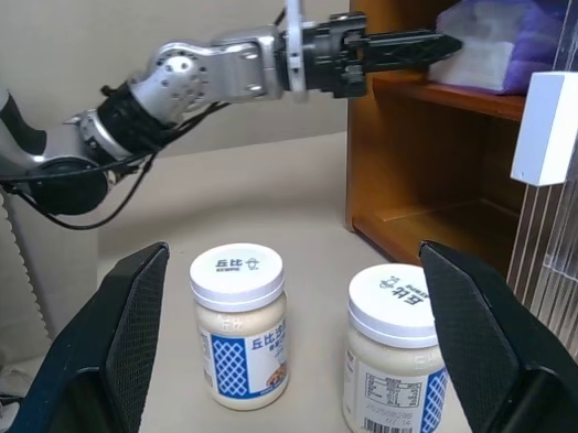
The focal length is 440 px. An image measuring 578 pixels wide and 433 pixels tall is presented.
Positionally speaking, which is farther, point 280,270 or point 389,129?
point 389,129

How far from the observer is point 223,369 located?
24.3 centimetres

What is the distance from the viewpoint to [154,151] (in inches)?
14.88

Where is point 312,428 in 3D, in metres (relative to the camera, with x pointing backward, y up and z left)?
(-0.242, -0.120, -0.013)

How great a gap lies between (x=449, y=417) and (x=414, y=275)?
0.288ft

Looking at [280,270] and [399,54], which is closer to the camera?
[280,270]

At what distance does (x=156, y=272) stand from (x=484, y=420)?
0.07 m

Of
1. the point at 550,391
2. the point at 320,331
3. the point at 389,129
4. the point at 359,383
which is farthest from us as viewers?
the point at 389,129

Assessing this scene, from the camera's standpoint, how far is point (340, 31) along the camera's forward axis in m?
0.32

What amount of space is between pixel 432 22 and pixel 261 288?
293 mm

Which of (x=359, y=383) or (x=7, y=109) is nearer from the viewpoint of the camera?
(x=359, y=383)

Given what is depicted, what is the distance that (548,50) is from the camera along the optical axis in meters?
0.27

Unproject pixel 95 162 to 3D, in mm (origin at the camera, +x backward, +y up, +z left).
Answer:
(-361, 47, 166)

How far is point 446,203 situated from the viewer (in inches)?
18.27

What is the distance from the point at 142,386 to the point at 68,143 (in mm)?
331

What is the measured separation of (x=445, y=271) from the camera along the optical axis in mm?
97

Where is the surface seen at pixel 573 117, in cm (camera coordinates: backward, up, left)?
(-21.6, 4.7, -13.5)

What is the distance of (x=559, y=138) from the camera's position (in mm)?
218

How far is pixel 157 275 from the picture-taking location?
97mm

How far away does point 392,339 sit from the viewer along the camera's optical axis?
0.660 feet

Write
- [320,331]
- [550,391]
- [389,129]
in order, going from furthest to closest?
[389,129], [320,331], [550,391]

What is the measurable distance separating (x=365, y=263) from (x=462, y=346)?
0.31 m
